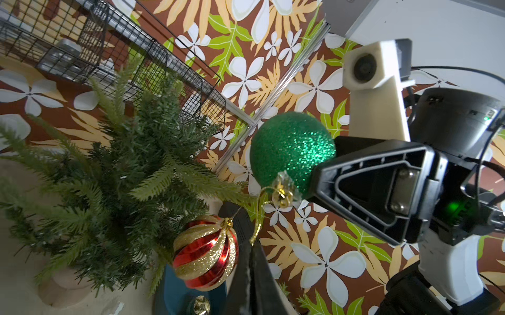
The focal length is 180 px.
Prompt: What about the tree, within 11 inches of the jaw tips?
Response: yes

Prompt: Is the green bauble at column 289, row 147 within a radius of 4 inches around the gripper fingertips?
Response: yes

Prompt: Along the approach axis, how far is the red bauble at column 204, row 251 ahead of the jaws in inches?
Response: 2.4 inches

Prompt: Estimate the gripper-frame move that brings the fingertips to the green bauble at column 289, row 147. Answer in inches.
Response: right 0.8 inches, up 1.8 inches and forward 1.1 inches

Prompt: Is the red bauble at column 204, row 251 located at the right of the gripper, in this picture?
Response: no

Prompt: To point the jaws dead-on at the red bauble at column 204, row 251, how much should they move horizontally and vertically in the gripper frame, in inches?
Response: left 1.9 inches and down 3.1 inches

